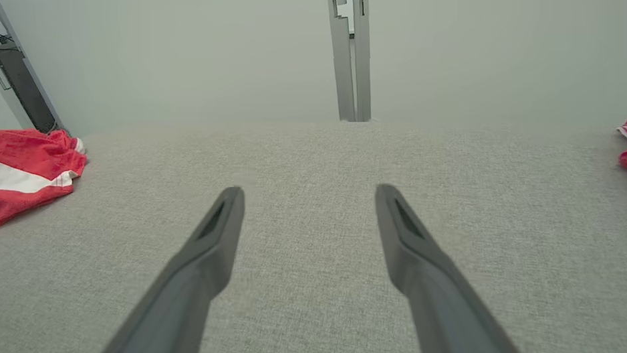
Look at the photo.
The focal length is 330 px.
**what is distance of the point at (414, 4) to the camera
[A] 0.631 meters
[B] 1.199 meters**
A

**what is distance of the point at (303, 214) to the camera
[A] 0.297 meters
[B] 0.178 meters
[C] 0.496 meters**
A

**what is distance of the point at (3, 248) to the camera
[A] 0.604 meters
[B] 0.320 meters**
B

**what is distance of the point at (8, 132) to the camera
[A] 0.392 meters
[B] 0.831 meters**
A

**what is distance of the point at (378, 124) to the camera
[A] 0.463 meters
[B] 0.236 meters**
A

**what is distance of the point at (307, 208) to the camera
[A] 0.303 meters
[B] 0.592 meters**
A

